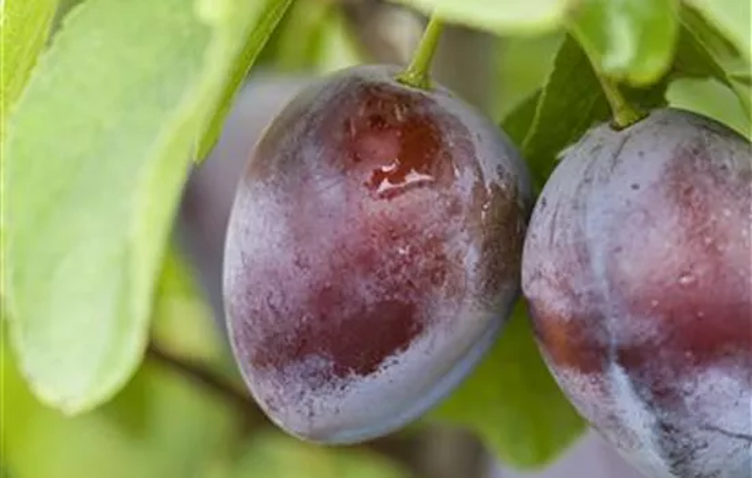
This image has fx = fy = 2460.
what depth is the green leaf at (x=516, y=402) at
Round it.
It's about 35 centimetres away.

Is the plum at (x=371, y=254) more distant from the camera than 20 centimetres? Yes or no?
yes

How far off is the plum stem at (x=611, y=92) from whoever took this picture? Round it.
Close to 30 centimetres.

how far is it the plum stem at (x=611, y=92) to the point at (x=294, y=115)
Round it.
roughly 4 centimetres

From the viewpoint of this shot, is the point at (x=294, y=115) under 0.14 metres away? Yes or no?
no

